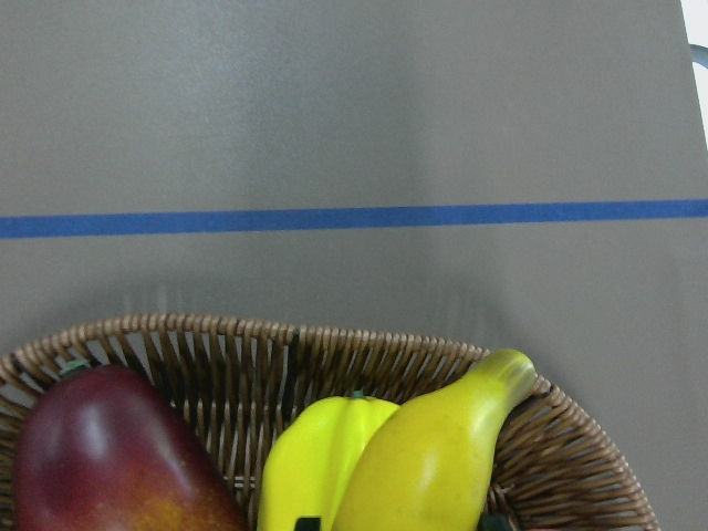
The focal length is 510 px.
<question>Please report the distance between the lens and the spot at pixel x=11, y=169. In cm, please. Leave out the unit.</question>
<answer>23.6</answer>
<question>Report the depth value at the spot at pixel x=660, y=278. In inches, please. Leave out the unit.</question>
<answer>10.7</answer>
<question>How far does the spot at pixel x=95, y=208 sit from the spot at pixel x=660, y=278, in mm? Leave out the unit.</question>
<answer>289</answer>
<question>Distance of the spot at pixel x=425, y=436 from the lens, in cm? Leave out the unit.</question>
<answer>15.5</answer>
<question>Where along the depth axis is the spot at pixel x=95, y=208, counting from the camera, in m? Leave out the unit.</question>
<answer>0.239</answer>
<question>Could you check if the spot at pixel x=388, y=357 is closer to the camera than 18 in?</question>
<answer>yes</answer>
